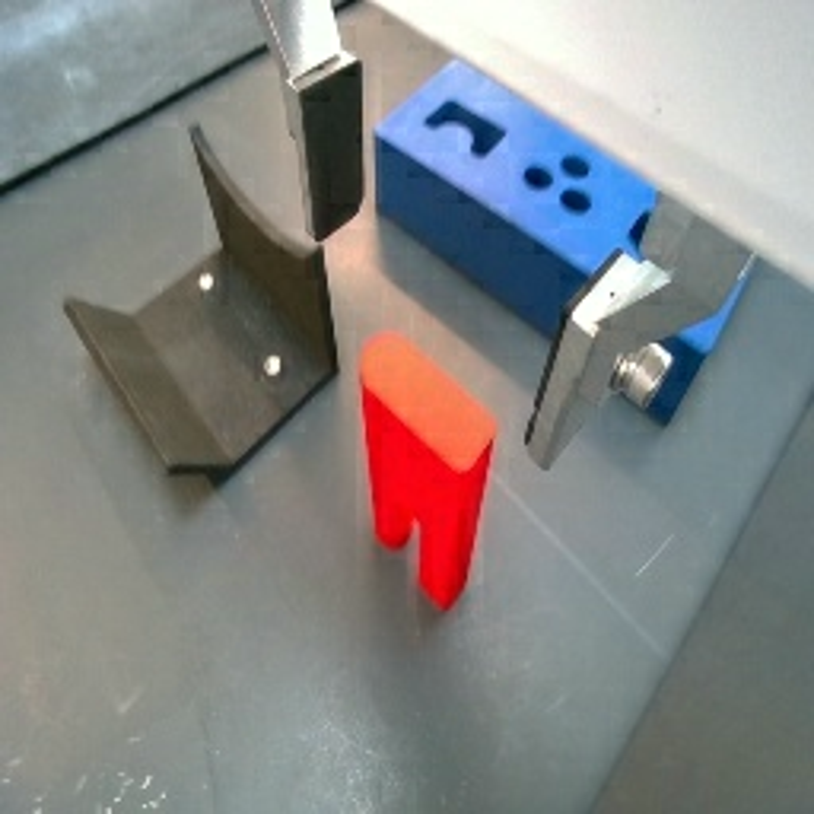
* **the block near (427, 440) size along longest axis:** 104 millimeters
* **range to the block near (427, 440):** 166 millimeters
